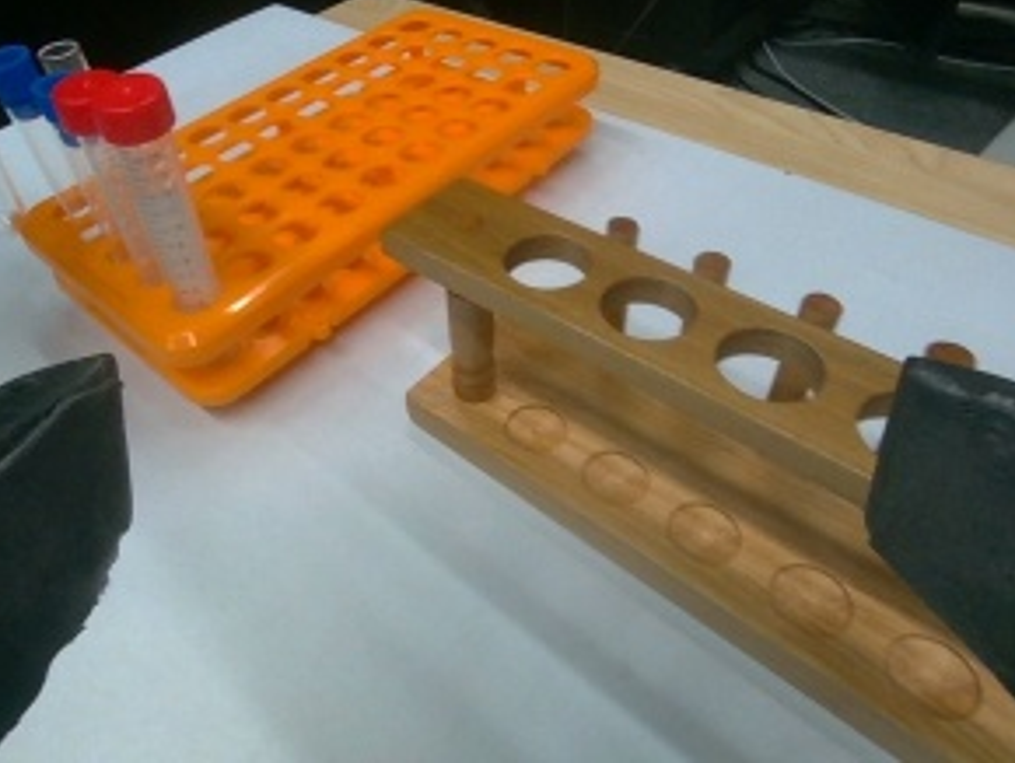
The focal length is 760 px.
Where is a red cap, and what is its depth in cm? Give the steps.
Location: (134, 106)
Edge pixels: (125, 74), (142, 142)
Span in pixels = sqrt((142 - 125)^2 + (142 - 74)^2) = 70 px
True span ≈ 2.0 cm
Distance from the camera = focal length * true span / span in pixels = 760 * 2.0 / 70 = 21.7 cm
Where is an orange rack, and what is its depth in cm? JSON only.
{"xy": [432, 106], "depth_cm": 33.9}
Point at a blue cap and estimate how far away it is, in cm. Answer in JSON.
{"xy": [8, 71], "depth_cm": 24.1}
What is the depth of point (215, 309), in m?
0.255
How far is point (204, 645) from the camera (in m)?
0.222
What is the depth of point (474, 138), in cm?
31.7
